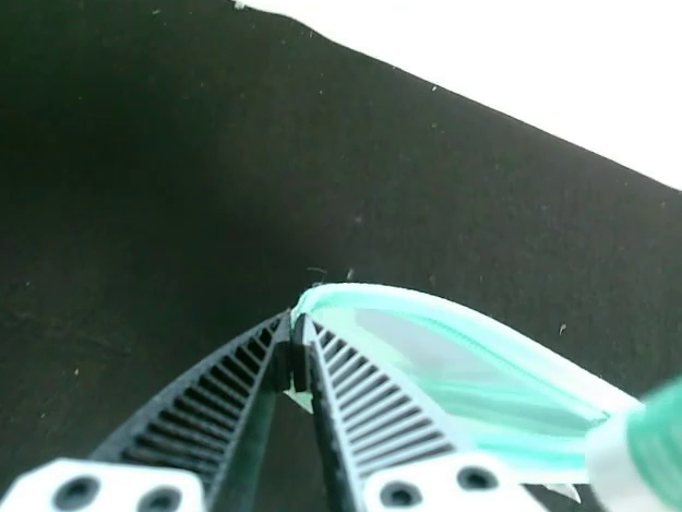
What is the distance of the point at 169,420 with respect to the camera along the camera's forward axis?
0.094 m

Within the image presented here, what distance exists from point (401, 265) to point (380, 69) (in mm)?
120

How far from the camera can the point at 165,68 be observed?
0.923 feet

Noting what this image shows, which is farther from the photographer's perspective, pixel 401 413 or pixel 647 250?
pixel 647 250

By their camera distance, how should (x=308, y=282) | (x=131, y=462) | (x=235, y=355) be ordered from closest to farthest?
(x=131, y=462) < (x=235, y=355) < (x=308, y=282)

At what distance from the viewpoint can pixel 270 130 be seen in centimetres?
28.2

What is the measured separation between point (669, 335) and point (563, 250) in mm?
78

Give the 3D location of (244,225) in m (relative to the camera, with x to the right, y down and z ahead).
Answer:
(-0.053, -0.017, 0.270)

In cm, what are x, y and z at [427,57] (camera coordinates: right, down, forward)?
(5.2, -12.0, 29.8)

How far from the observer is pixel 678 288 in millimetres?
295

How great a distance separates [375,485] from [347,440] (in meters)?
0.018

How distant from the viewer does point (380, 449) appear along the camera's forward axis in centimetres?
9.0

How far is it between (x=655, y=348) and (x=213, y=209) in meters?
0.263

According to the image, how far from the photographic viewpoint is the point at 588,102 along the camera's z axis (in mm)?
308

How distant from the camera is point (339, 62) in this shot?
29.5cm

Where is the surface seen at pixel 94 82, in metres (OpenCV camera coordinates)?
(-0.137, -0.096, 0.274)

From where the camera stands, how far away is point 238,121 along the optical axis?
0.922ft

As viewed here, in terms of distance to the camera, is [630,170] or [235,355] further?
[630,170]

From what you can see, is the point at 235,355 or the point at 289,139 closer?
the point at 235,355

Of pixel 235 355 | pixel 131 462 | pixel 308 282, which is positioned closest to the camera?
pixel 131 462

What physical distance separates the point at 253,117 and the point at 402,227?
0.106 metres

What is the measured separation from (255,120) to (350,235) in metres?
0.086

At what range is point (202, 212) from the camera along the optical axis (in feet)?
0.879
